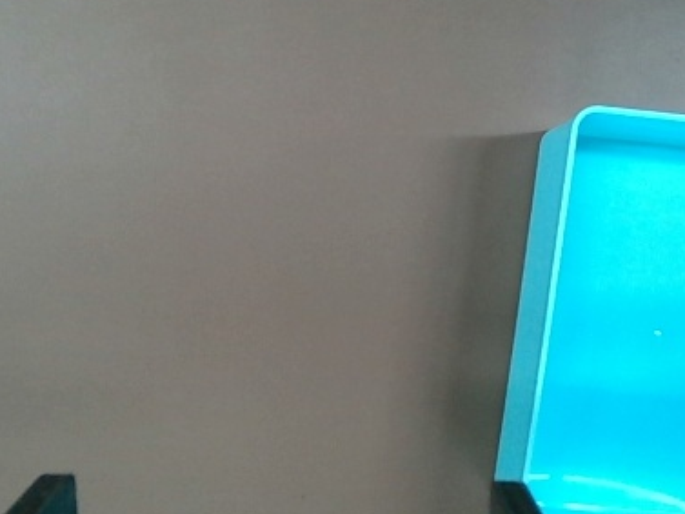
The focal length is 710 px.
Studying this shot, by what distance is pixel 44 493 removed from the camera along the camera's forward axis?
0.14m

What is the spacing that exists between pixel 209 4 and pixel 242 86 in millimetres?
65

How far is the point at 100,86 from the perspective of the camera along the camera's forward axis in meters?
0.52

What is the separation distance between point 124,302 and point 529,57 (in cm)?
36.2

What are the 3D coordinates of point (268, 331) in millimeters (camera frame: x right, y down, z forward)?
(-58, 58, 550)

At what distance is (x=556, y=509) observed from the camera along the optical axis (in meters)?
0.57

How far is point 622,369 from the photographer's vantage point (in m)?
0.56

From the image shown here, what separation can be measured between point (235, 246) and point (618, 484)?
1.181 ft

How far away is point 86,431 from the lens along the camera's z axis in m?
0.56

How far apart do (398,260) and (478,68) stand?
15.7 centimetres

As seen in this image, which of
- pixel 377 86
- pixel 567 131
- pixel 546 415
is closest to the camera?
pixel 567 131

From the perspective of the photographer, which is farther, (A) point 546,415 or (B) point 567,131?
(A) point 546,415

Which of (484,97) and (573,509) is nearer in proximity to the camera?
(484,97)

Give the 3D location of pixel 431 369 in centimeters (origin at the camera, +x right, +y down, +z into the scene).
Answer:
(7.0, 8.8, 55.5)

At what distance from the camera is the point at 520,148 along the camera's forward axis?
21.00 inches

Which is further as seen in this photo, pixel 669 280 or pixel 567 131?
pixel 669 280

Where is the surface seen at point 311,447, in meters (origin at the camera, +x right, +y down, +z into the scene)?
(-0.025, 0.151, 0.563)

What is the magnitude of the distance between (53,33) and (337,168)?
235mm

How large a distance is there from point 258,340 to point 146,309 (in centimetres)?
9.1

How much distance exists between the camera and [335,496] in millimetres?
568

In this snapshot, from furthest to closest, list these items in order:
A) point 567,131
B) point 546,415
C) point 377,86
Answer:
point 546,415
point 377,86
point 567,131

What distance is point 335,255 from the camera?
1.780 ft

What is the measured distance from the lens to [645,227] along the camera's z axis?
542mm
